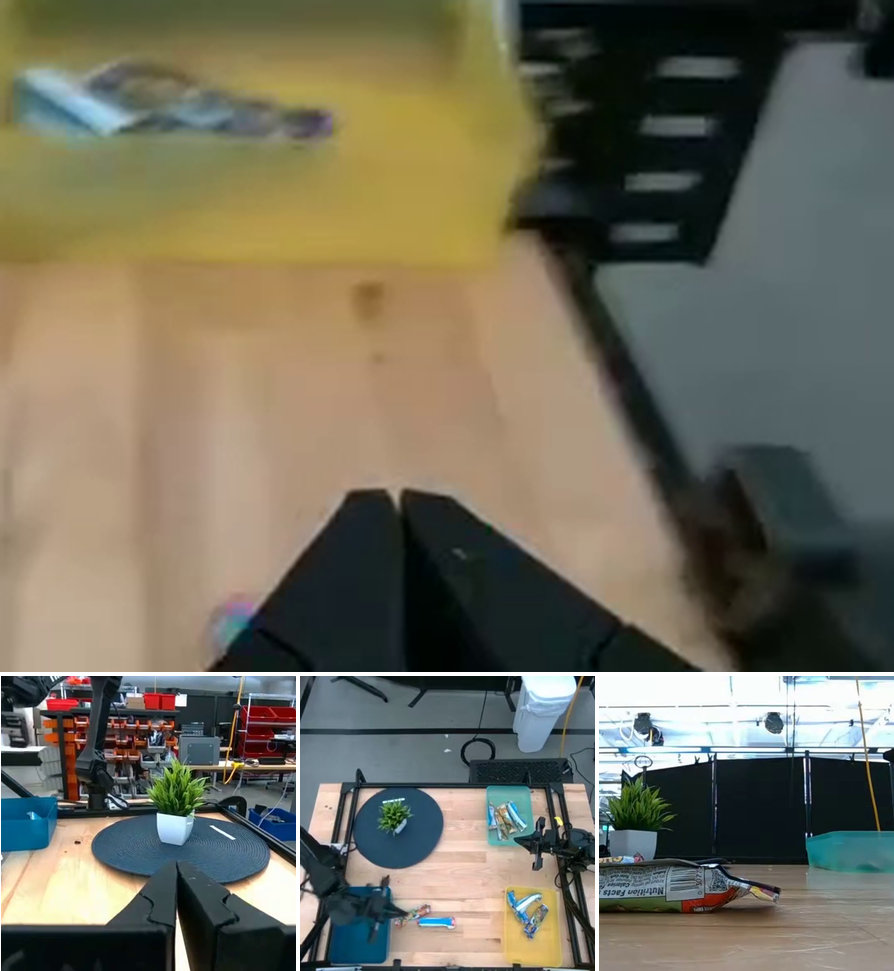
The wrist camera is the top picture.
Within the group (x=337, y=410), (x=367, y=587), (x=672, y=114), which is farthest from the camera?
(x=672, y=114)

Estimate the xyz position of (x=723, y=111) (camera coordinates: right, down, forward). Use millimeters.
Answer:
(179, -149, 745)

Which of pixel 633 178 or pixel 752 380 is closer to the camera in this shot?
pixel 633 178

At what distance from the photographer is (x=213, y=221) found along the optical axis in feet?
1.48

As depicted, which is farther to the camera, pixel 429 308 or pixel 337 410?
pixel 429 308

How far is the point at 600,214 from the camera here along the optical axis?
54.1cm

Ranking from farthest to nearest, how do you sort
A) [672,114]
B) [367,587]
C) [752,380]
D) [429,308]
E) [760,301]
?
[760,301], [752,380], [672,114], [429,308], [367,587]

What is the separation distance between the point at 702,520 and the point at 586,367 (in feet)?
0.33

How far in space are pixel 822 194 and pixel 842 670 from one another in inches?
78.08

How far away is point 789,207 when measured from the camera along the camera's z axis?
2120 millimetres

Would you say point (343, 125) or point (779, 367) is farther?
point (779, 367)

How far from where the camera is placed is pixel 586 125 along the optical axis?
73.3 cm

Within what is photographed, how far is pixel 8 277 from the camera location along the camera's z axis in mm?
445

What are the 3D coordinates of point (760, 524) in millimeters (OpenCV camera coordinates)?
(91, 56, 336)

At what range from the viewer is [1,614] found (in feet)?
1.07

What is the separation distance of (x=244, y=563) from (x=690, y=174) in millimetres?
510

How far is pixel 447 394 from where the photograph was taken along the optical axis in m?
0.43

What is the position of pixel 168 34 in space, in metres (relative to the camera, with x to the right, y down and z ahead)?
(-0.155, -0.168, 0.582)

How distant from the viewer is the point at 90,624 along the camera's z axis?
327 mm

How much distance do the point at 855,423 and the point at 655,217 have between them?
3.364 ft

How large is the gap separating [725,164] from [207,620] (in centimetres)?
54.8

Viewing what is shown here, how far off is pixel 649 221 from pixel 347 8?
294mm

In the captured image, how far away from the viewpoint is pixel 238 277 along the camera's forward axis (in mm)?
466
